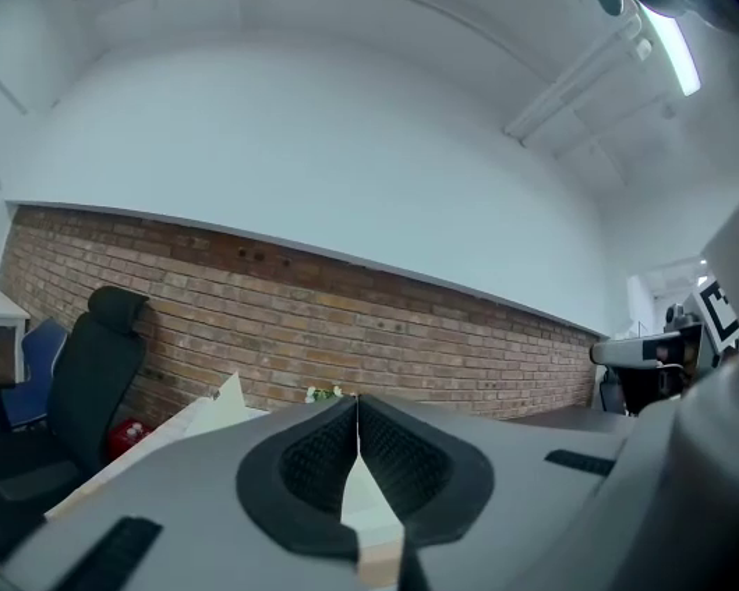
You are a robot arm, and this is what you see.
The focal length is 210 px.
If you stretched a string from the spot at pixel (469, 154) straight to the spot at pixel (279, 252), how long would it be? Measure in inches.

47.3 in

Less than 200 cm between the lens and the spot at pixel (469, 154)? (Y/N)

Y

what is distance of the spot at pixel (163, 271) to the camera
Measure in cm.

66.1 cm

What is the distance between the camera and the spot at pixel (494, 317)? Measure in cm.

113.2 cm

